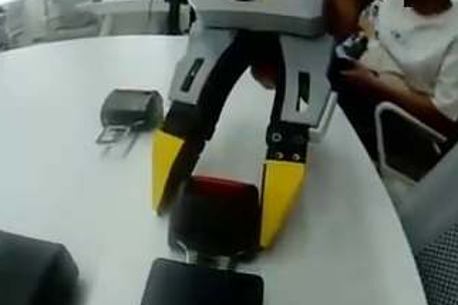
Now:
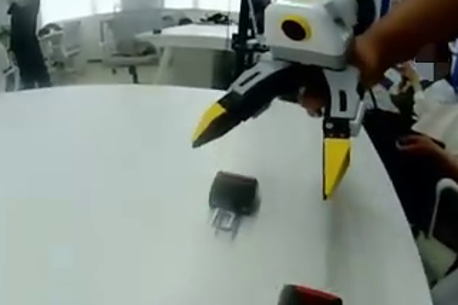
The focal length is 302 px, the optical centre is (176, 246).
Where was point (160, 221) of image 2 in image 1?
[46, 148]
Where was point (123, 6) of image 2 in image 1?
out of view
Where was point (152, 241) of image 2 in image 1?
[33, 168]
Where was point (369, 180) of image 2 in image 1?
hidden
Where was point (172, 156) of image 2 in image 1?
[77, 90]
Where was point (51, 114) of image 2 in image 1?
out of view
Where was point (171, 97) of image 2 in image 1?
[92, 46]
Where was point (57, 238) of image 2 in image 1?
out of view
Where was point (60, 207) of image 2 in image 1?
out of view
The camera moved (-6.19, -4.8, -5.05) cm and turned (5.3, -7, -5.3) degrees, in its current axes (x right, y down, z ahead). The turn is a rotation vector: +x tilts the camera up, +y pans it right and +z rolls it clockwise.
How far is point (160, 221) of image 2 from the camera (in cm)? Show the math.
Match in image 1: (46, 148)
Lens distortion: too large to triangulate
Estimated depth ~ 31.6 cm
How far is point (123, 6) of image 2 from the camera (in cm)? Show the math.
Match in image 1: out of view, so can't triangulate
Estimated depth ~ 359.7 cm
